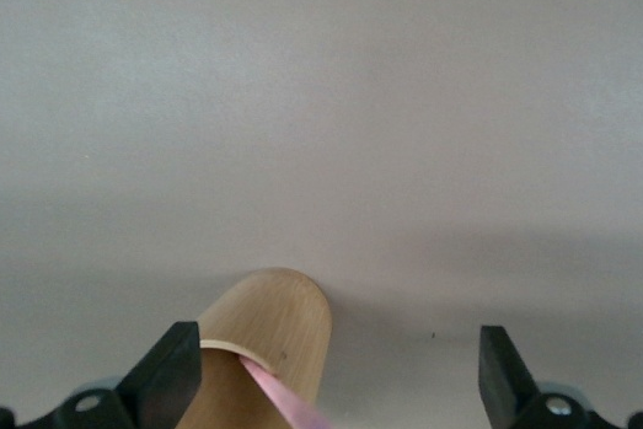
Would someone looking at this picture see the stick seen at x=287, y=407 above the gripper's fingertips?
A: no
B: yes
A
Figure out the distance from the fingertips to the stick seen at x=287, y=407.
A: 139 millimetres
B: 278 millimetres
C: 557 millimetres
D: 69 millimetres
D
